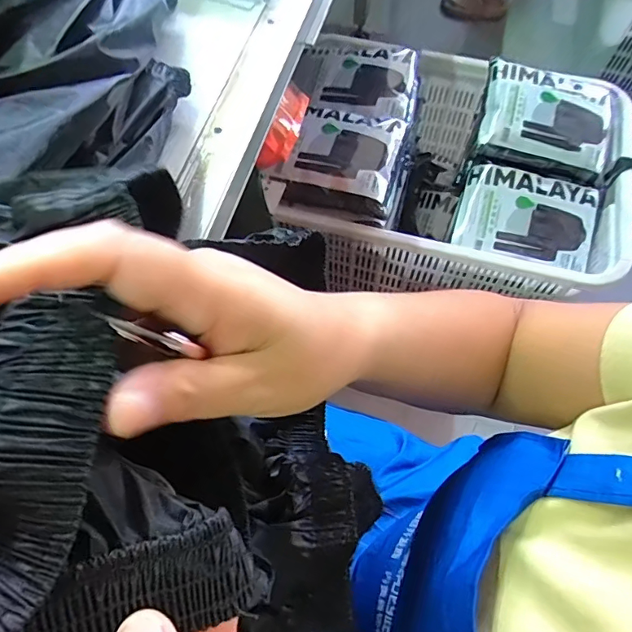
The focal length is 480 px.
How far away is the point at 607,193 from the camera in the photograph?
44.85 inches

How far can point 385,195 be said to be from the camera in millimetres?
1049

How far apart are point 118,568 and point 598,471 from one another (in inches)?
9.02

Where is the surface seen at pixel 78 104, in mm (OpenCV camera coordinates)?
(-156, -139, 315)

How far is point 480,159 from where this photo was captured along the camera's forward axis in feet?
3.770

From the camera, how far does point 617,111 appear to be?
116.6 centimetres

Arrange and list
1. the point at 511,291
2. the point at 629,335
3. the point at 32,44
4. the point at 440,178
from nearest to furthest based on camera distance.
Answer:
the point at 629,335 → the point at 32,44 → the point at 511,291 → the point at 440,178

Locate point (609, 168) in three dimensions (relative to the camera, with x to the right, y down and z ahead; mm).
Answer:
(705, -355, 1150)

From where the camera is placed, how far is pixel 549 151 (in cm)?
113.3

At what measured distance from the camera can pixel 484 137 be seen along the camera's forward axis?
1142 mm

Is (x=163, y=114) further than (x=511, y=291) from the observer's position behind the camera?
No

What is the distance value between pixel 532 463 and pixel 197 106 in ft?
1.547

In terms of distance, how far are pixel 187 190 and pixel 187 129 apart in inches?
3.57

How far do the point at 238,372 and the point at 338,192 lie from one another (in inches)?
35.19

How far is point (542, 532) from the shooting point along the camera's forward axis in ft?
0.820

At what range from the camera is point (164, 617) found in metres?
0.138

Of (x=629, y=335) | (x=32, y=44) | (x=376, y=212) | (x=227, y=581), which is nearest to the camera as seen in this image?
(x=227, y=581)

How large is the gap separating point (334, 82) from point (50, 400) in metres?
1.232

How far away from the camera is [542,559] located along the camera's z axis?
241mm

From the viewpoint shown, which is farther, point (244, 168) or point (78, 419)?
point (244, 168)

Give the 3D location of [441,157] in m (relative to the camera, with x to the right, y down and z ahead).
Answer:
(0.419, -0.527, 1.595)

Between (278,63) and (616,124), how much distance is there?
104.5 cm

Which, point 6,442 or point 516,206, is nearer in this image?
point 6,442
